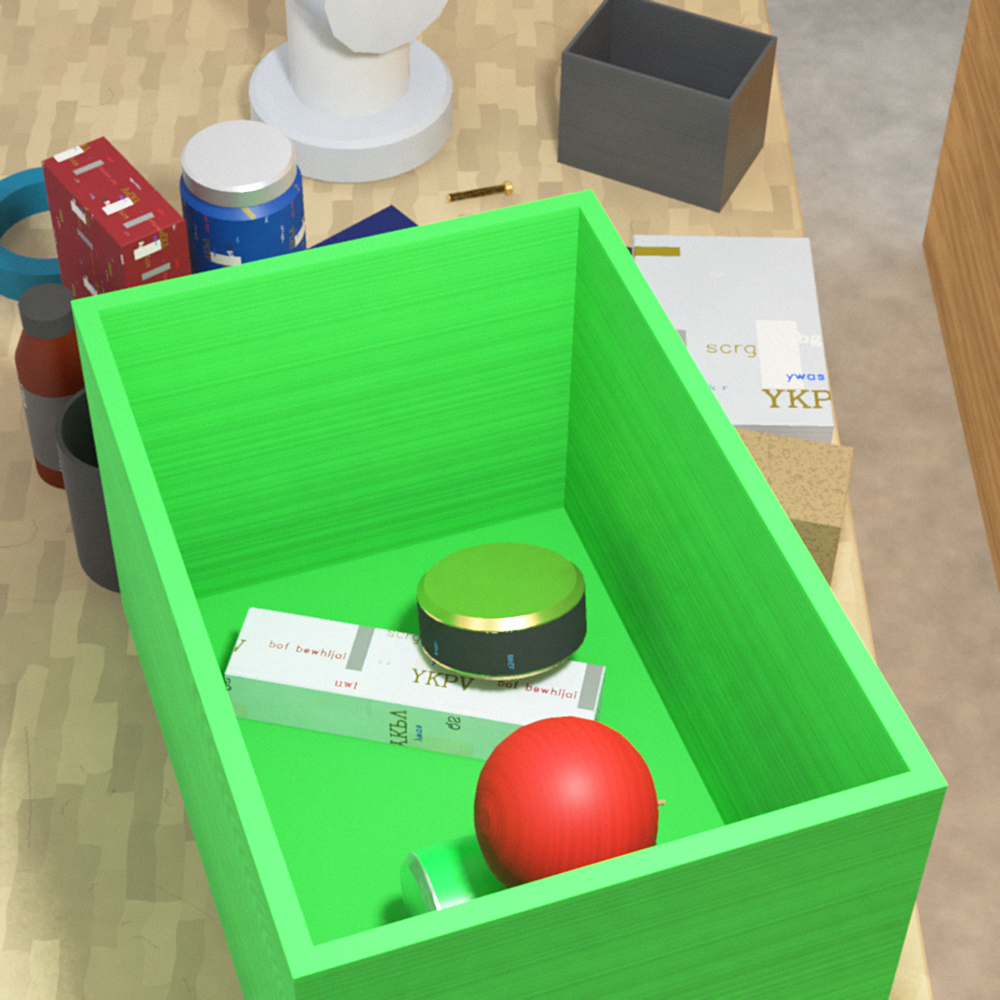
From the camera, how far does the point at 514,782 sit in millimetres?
928

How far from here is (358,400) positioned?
112.3 cm

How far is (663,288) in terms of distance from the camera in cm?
127.3

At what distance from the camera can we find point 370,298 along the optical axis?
3.531 ft

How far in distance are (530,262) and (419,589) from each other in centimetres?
17.3

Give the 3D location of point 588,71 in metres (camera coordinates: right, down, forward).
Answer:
(0.056, -0.271, 1.392)

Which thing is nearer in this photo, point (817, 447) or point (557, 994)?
point (557, 994)

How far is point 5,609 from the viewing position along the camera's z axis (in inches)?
46.68

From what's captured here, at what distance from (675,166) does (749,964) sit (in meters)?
0.655

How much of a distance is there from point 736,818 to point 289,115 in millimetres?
594

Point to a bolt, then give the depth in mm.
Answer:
(482, 192), 1423 mm

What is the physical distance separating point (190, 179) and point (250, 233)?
44 mm

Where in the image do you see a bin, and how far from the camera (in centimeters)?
[662, 115], 138.9 centimeters

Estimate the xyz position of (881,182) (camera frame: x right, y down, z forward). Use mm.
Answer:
(477, -397, 2757)

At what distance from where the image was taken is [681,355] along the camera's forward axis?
1008mm

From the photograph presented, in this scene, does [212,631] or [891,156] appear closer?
[212,631]

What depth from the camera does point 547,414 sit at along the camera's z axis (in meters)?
1.179

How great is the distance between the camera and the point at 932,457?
2.430 m

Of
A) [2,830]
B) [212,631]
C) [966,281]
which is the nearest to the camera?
[2,830]
